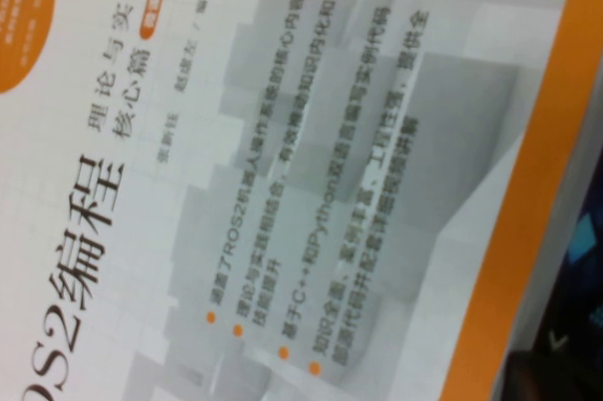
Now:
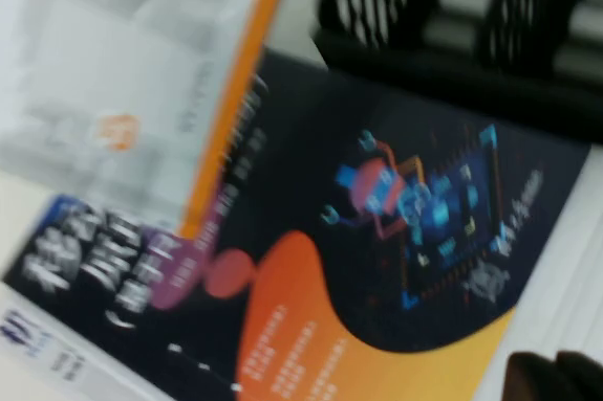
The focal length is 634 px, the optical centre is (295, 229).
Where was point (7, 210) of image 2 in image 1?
out of view
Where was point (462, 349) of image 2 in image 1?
out of view
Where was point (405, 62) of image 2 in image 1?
out of view
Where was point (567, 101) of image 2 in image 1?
out of view
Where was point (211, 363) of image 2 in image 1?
out of view
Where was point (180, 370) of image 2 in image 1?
out of view
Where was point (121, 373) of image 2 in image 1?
out of view
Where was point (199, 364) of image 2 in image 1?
out of view
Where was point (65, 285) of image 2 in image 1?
out of view
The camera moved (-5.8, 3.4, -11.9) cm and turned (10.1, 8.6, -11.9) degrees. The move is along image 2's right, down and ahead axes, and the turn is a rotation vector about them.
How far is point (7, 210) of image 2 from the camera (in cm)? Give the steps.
Same point in image 1: out of view, so can't triangulate
Estimated depth ≈ 50.1 cm
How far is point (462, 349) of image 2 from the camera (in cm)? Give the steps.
Same point in image 1: out of view, so can't triangulate
Estimated depth ≈ 24.9 cm
